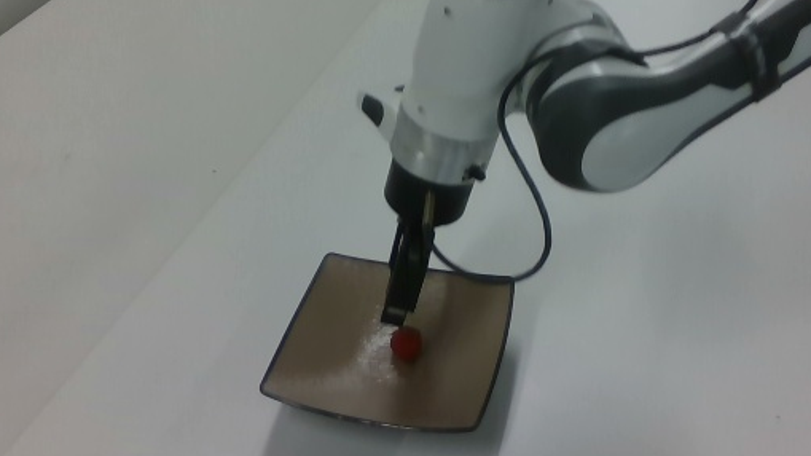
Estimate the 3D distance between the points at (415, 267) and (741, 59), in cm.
30.8
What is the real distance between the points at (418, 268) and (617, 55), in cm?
24.4
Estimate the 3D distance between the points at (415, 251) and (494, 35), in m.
0.214
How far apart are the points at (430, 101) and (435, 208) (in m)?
0.106
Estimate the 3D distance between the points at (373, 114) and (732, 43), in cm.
29.8
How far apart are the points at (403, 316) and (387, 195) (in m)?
0.121
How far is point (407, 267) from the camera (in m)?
0.822
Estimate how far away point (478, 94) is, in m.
0.737
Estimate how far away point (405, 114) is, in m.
0.779
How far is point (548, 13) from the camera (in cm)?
73.1
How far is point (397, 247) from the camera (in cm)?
86.4
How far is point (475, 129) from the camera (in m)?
0.763
